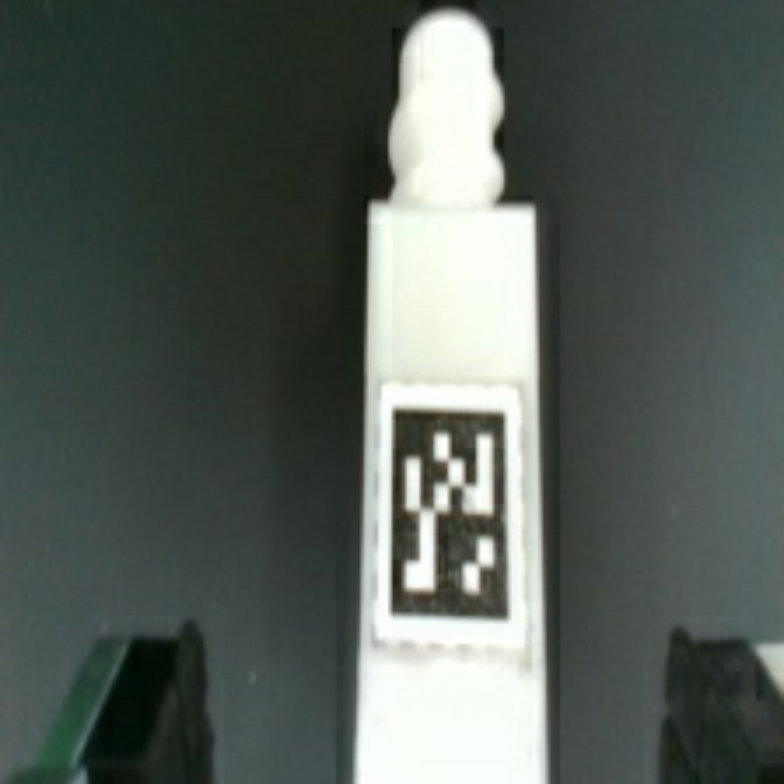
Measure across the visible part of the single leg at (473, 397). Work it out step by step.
Real span ≈ 3.0 cm
Opposite edges: (365, 397), (537, 397)
Span in the image = 537 - 365 = 172 px
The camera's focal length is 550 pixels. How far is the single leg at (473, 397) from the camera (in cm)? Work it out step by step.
Depth = focal length × real span / span in the image = 550 × 3.0 / 172 = 9.6 cm
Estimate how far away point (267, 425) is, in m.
0.128
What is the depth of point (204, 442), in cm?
12.8
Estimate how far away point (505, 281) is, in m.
0.100
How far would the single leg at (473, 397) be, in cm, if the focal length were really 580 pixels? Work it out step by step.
Depth = focal length × real span / span in the image = 580 × 3.0 / 172 = 10.1 cm
